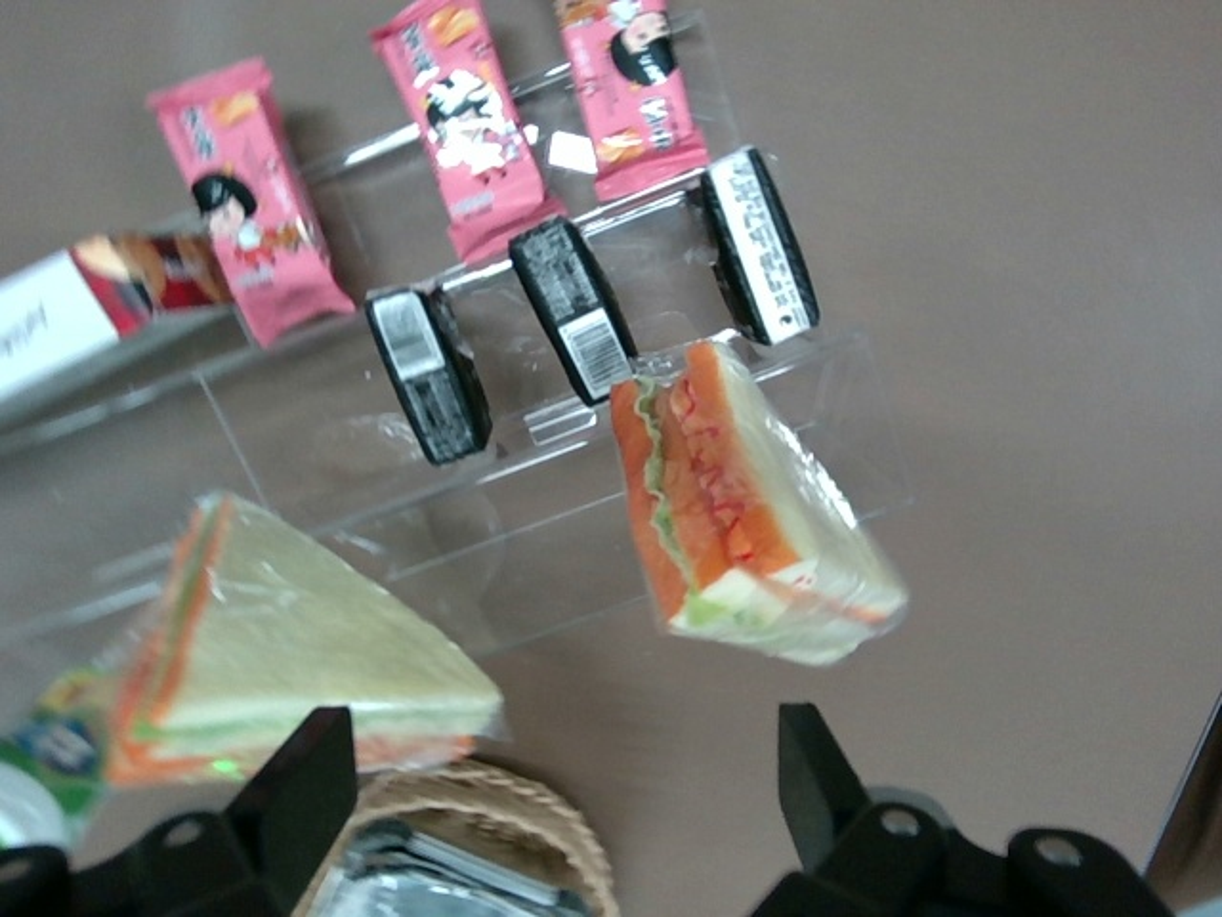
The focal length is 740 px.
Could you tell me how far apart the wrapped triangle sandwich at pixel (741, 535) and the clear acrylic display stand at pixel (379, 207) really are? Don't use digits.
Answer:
Thirteen inches.
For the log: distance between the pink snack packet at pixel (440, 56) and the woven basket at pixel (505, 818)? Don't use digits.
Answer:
Sixteen inches.
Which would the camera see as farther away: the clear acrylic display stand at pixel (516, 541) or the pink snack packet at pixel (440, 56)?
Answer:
The clear acrylic display stand.
